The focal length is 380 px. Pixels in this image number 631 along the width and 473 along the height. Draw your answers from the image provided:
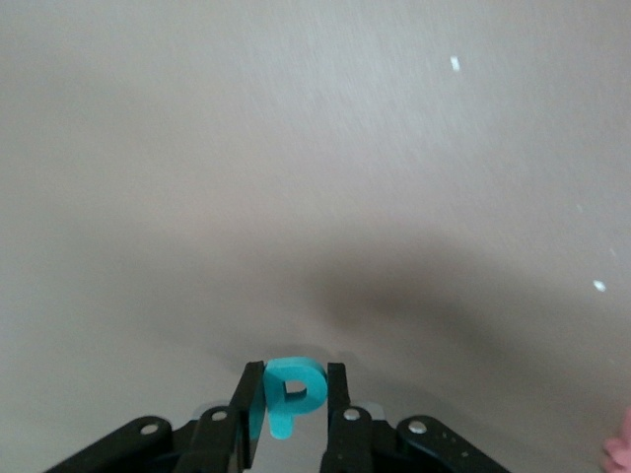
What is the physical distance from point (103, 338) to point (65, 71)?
0.453ft

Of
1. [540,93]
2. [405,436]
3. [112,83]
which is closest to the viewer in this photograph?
[405,436]

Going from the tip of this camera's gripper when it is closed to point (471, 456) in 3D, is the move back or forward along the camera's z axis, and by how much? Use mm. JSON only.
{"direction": "back", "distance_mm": 68}

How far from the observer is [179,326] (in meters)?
0.20

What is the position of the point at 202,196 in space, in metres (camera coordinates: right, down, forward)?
(-0.056, -0.021, 0.185)

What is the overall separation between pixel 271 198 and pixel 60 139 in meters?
0.11

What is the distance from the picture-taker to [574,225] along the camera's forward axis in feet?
0.52

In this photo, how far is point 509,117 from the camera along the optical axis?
0.518ft

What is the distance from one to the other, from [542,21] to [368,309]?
0.14m

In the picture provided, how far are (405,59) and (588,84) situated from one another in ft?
0.24

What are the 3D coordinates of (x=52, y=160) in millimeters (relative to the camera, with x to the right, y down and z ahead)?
(-137, -42, 195)

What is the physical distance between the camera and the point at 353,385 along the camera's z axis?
0.19 m

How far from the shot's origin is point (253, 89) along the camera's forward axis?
0.17m

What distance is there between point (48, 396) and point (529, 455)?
0.839ft

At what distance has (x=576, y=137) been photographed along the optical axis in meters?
0.15

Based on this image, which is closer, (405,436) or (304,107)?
(405,436)

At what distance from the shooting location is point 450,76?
0.16 m

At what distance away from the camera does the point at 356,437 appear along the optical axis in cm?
10.4

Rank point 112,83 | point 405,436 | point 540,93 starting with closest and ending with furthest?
point 405,436 < point 540,93 < point 112,83

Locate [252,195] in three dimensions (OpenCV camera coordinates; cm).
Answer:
(-3.1, -2.1, 18.1)

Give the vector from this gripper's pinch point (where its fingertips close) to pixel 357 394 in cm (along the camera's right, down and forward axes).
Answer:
(2.9, 1.3, 2.2)

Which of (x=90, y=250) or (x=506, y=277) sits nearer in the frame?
(x=506, y=277)

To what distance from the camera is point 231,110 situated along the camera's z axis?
0.579 feet

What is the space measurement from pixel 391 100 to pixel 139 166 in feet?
0.41

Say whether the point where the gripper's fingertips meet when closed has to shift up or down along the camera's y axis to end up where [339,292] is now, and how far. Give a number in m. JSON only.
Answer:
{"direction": "up", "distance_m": 0.038}

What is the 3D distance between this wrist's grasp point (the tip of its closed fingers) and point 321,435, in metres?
0.05

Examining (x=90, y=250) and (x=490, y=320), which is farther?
(x=90, y=250)
